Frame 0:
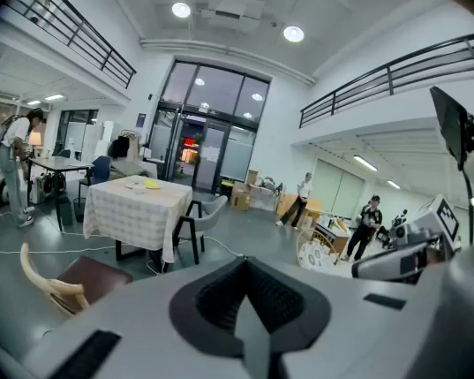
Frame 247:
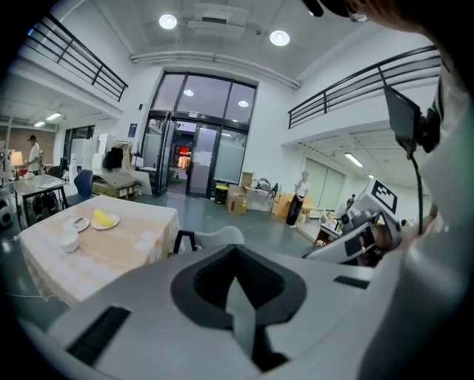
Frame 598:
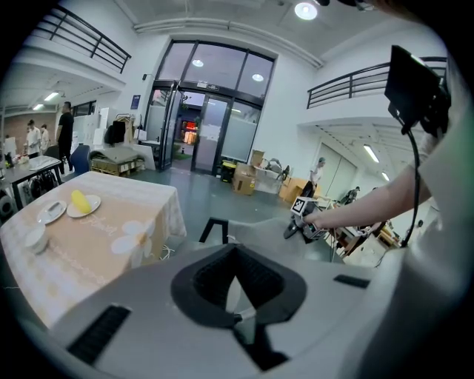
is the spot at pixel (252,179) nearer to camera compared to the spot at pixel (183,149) Yes.
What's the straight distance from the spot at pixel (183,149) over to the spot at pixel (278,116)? Roughly 3.74 m.
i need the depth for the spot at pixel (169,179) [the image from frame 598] Roughly 2.52 m.
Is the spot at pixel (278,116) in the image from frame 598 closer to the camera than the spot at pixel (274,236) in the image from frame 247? No.
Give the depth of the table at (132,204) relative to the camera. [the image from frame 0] Roughly 0.77 m.
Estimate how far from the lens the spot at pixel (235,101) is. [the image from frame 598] Roughly 2.84 m.
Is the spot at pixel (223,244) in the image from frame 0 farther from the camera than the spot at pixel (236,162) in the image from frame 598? No.
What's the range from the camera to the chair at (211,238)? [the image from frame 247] Roughly 0.69 m.
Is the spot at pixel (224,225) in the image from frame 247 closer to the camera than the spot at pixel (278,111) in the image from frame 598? Yes.
